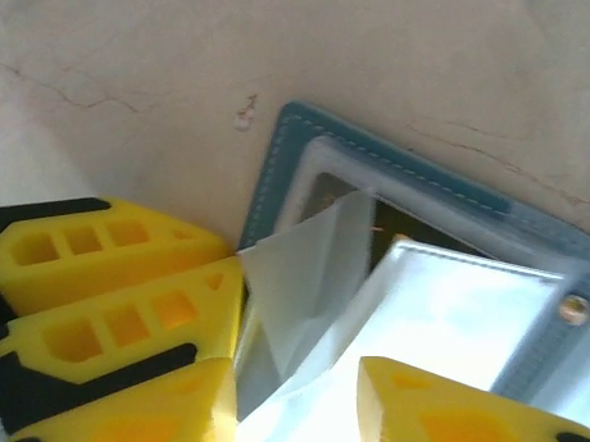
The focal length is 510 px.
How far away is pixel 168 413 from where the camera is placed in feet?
0.235

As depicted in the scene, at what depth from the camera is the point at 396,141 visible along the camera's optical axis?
0.119 m

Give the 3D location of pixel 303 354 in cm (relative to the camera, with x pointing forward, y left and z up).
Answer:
(12.0, -0.2, -3.1)

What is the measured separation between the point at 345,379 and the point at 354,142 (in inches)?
2.27

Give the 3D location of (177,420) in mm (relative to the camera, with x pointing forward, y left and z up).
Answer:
(70, 16, -27)

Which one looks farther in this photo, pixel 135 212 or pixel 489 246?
pixel 135 212

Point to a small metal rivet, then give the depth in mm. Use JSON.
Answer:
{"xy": [575, 305], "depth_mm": 106}

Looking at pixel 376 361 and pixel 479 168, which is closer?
pixel 376 361

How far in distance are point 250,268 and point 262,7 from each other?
6.4cm

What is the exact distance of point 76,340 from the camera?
108 mm

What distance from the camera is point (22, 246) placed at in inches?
4.73

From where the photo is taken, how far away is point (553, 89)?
0.102 m

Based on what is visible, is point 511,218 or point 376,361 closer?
point 376,361

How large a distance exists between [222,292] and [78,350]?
0.117 ft

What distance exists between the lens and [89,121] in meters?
0.159

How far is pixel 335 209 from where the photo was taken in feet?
0.360

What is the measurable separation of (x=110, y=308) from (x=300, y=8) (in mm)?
83

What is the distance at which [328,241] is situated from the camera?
0.110 meters
